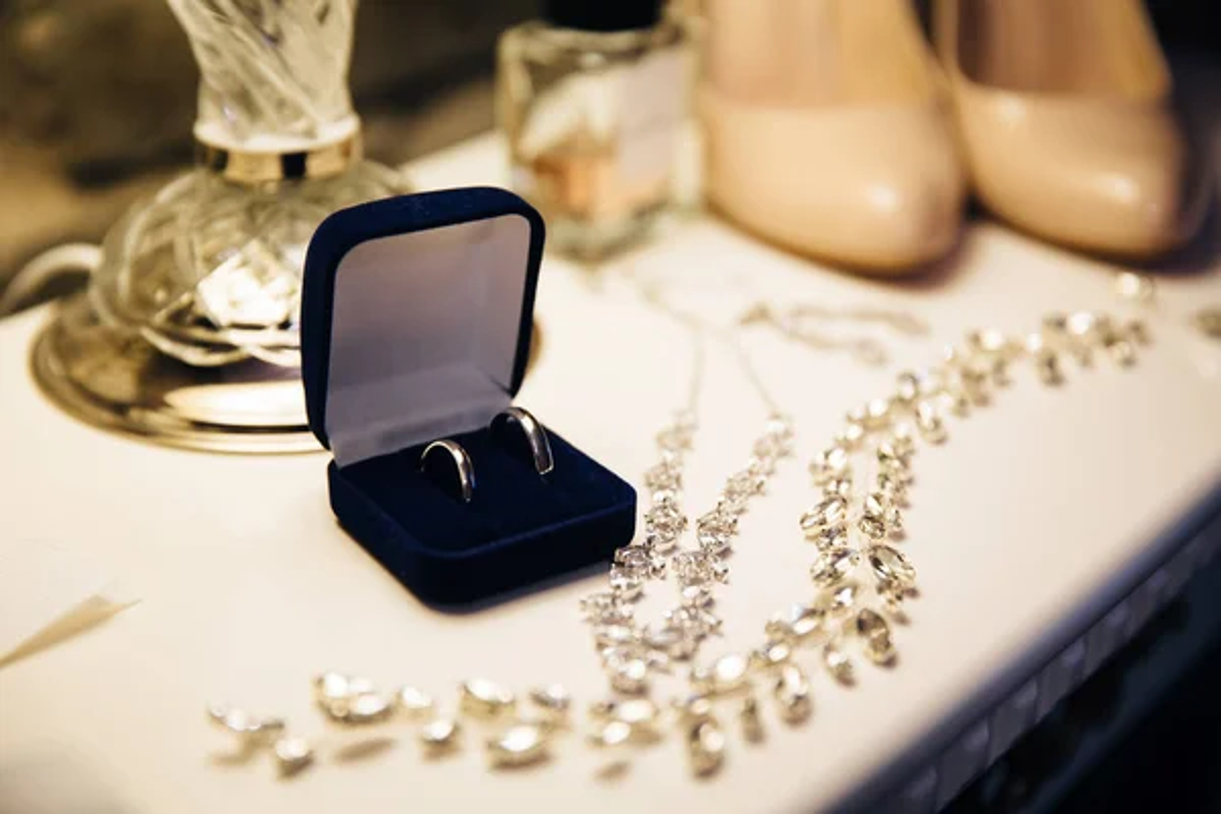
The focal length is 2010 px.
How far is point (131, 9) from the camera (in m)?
0.562
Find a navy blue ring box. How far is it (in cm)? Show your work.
Pixel: (444, 379)
Edge pixels: (383, 200), (505, 591)
Apparent size = √((505 - 383)² + (591 - 200)²) = 410 px
Physical size ≈ 8.8 cm
Depth = focal length · physical size / apparent size = 2010 · 8.8 / 410 = 43.1 cm
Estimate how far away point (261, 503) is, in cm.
44.8
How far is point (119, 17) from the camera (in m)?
0.560
